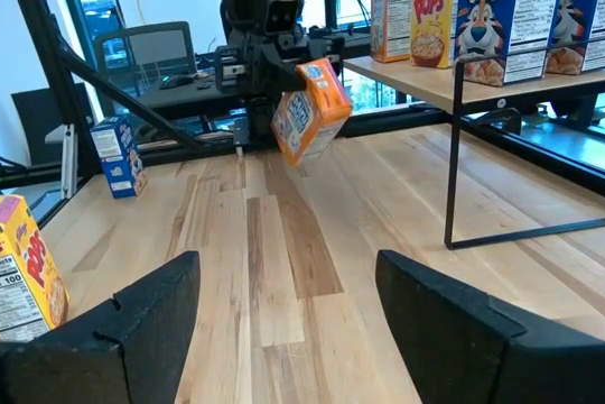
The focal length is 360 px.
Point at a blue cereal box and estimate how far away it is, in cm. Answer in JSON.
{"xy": [122, 167], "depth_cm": 58.8}
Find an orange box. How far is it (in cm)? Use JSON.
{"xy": [391, 23], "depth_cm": 53.0}
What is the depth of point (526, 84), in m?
0.323
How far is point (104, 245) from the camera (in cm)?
48.1
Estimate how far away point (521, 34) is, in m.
0.308
